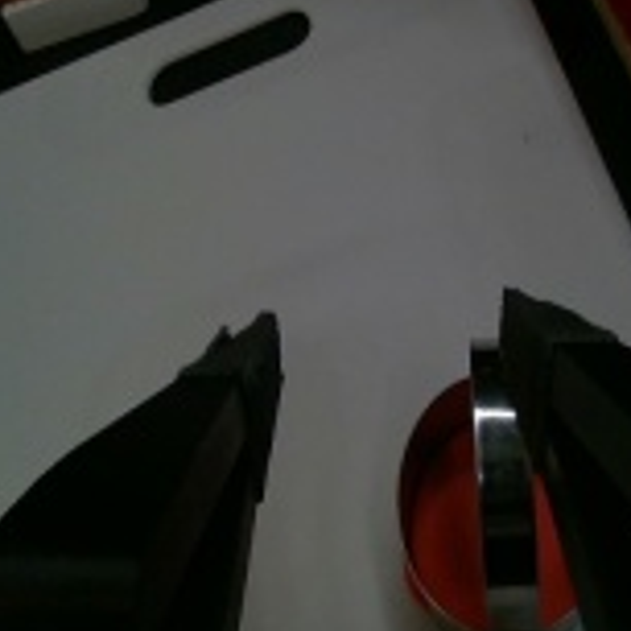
### How far away does the white cutting board at column 241, row 245 sit from the point where this was shot? No need to be exact.
0.27 m

### need distance the spot at column 92, row 356 to the spot at column 492, row 216
No need to be exact.
0.16 m

### How far off is the spot at column 171, row 364 from the white cutting board at column 241, row 245? No need to be exact.
0.05 m

### In three-dimensional space, how far apart are the spot at column 299, row 381 and the spot at column 307, row 249? No need to be exact.
0.04 m

### Say whether the spot at column 468, row 257 is located less than 0.1 m from the camera that shot this.
no

### Where along the depth axis is the spot at column 92, row 356, counting from the camera? No need to be exact.
0.26 m

